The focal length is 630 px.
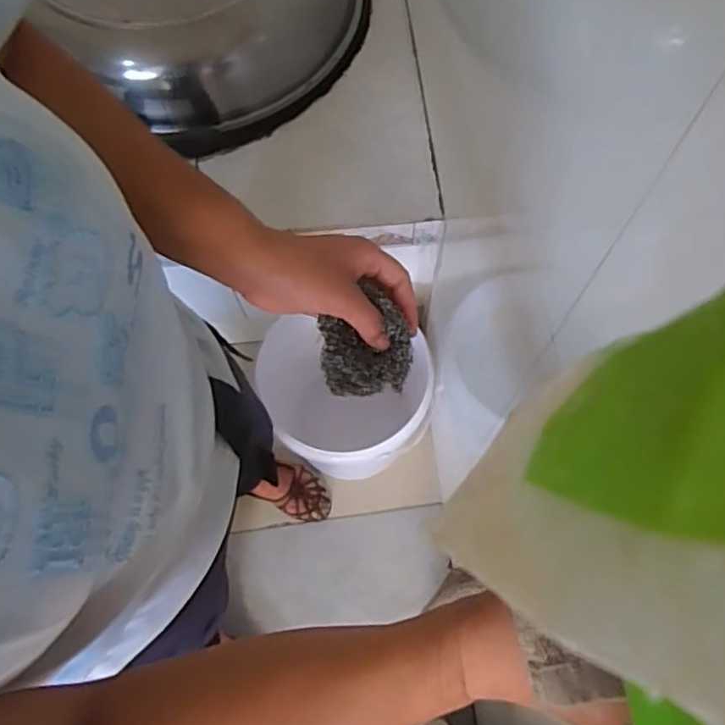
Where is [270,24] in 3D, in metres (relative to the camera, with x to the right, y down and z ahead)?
(-0.131, -0.496, 0.907)

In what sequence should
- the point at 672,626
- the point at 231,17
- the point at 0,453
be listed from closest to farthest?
the point at 0,453, the point at 231,17, the point at 672,626

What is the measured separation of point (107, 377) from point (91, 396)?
0.044 ft

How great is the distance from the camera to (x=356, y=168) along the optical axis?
0.907 meters

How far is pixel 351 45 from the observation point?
993 mm

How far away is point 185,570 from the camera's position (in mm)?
438

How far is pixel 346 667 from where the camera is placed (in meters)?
0.313

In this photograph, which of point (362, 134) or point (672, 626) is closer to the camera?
point (362, 134)

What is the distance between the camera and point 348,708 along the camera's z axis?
0.307m

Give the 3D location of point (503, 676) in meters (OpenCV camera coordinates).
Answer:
(0.068, 0.147, 0.302)

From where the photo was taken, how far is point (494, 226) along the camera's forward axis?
89.7 centimetres

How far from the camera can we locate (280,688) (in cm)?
31.2

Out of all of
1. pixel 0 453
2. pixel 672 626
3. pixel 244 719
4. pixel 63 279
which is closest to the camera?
pixel 0 453

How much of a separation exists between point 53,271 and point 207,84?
2.445ft

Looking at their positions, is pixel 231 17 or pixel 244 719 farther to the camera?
pixel 231 17

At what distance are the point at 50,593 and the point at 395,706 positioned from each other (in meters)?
0.165

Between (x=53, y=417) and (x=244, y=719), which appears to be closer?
(x=53, y=417)

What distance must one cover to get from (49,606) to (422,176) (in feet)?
2.500

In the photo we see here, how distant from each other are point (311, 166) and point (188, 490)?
0.631 metres

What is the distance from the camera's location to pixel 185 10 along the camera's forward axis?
0.829 meters

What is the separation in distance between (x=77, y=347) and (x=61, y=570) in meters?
0.086

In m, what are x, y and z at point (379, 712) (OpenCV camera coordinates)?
(0.010, 0.166, 0.311)

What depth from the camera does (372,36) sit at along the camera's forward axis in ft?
3.246
